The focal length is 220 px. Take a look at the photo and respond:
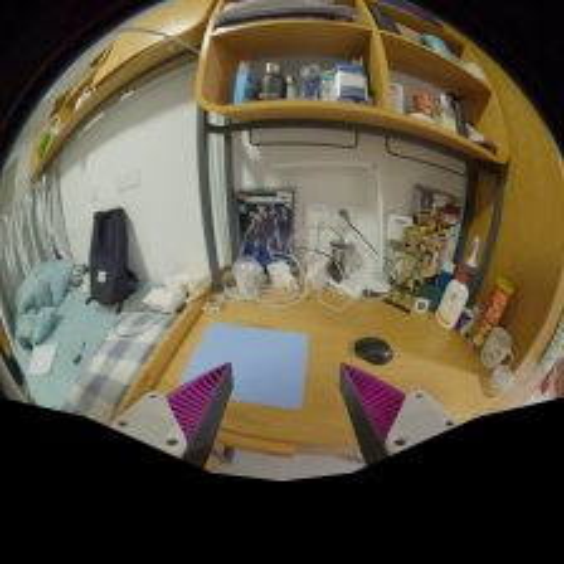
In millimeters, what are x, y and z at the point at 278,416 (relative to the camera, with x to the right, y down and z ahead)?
(-8, 256, 361)

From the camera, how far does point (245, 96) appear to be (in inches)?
15.17

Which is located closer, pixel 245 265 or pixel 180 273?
pixel 245 265

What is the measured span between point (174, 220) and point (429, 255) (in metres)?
1.032

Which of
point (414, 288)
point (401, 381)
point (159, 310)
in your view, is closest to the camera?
point (401, 381)

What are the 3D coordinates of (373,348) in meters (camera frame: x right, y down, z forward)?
(0.209, 0.154, 0.458)

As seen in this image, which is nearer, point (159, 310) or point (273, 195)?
point (273, 195)

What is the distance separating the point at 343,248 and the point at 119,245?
101.2 centimetres

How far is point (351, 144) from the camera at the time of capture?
22.79 inches

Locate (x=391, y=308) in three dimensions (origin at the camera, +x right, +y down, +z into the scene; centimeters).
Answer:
(34.1, 8.5, 62.7)

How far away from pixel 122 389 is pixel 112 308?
0.646 metres

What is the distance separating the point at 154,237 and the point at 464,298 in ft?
4.087

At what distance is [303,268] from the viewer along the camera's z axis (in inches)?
32.53

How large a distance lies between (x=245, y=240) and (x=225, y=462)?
104.2 cm

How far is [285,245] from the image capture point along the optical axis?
73.7 centimetres

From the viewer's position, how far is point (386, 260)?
0.727 meters

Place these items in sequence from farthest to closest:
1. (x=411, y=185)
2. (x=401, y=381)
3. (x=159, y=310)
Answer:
(x=159, y=310) → (x=411, y=185) → (x=401, y=381)

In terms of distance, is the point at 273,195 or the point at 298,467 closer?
the point at 273,195

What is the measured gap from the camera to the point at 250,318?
0.608 meters

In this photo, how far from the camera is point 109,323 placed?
28.91 inches

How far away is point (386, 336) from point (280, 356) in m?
0.285

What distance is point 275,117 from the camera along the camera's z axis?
1.506 feet

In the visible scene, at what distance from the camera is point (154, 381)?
1.327 feet
